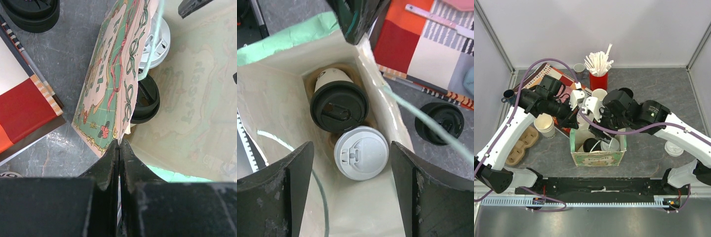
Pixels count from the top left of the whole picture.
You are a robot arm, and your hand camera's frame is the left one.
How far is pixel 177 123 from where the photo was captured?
10.34 inches

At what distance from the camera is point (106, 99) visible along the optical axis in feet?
0.65

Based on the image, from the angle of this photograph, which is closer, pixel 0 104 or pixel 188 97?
pixel 188 97

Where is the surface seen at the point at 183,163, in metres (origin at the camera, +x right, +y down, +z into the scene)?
(0.077, 0.054, 0.229)

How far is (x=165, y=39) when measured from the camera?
28.1 cm

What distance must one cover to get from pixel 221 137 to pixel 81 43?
300 millimetres

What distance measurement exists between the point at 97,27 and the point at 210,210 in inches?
15.72

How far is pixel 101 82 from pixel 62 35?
0.647 feet

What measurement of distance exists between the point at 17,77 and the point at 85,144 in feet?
0.58

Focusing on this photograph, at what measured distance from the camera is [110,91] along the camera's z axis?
0.19 metres

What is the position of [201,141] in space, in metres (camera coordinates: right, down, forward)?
(0.093, 0.026, 0.216)

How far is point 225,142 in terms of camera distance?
0.19m

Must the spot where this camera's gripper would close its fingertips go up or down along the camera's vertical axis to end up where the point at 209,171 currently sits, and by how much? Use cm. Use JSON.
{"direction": "down", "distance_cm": 3.5}

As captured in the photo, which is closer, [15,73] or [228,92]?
[228,92]

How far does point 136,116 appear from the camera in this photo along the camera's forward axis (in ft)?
0.87

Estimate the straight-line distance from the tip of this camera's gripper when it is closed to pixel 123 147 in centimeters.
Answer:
2.6

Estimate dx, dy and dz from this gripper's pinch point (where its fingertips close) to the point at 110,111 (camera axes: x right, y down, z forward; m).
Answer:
(-0.008, -0.025, 0.025)

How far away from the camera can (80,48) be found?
373mm

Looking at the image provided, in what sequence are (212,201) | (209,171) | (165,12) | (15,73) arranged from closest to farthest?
1. (212,201)
2. (209,171)
3. (165,12)
4. (15,73)

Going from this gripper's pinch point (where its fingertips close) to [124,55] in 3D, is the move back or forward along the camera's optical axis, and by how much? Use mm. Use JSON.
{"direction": "forward", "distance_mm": 19}

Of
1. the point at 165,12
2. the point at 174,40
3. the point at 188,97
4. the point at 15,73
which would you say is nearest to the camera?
the point at 188,97

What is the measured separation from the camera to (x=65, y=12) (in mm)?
359

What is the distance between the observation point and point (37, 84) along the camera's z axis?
349 millimetres

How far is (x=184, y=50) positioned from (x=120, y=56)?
5.97 inches

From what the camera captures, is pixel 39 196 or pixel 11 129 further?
pixel 11 129

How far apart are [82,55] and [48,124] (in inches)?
5.81

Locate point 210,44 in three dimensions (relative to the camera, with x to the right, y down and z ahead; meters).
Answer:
(0.114, -0.091, 0.234)
